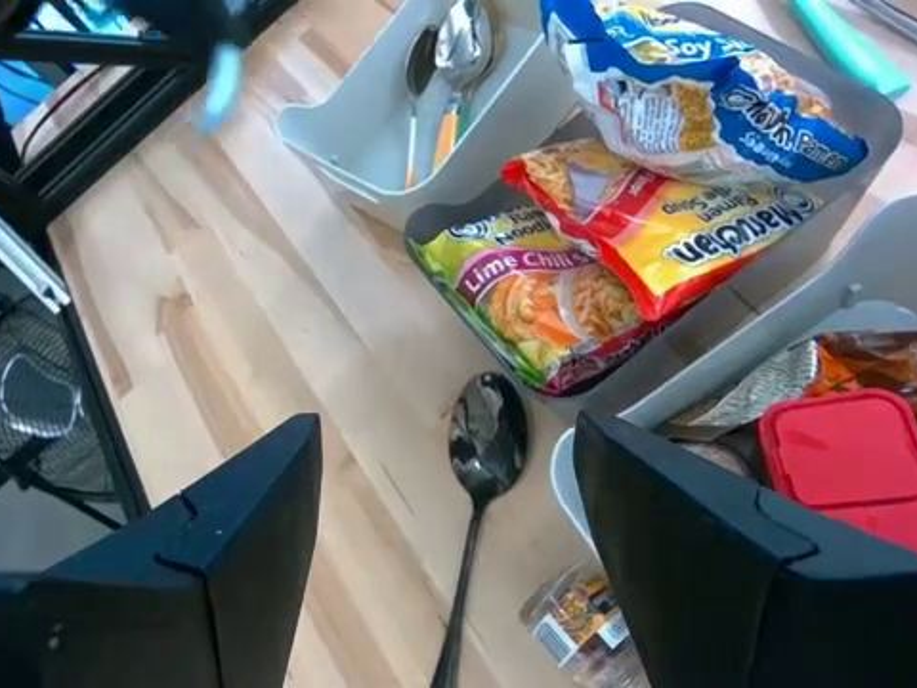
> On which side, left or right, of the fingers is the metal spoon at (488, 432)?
Right
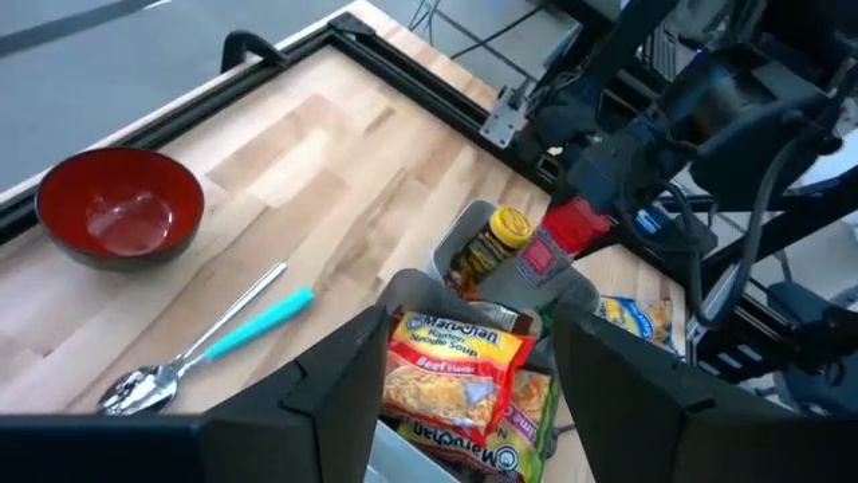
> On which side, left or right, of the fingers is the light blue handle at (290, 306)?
Left
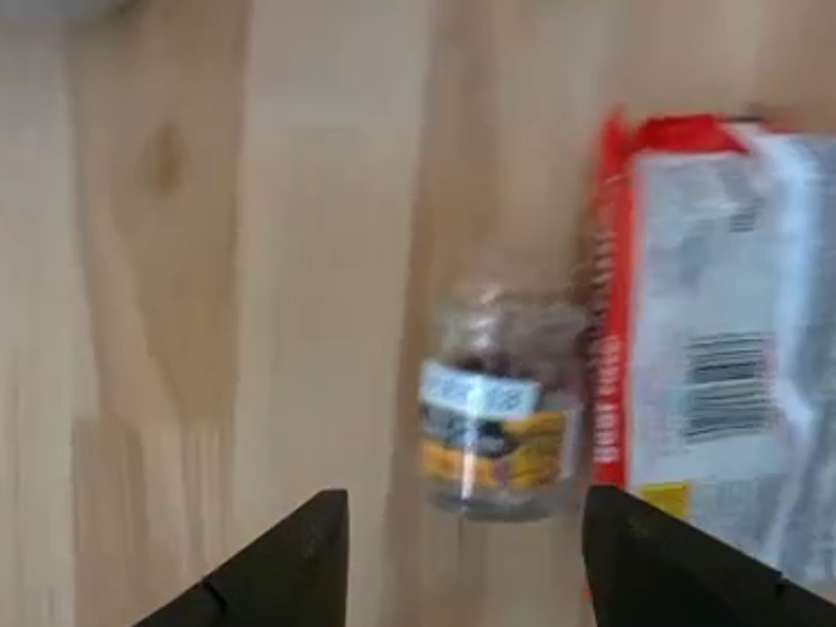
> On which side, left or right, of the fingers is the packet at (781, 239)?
Right
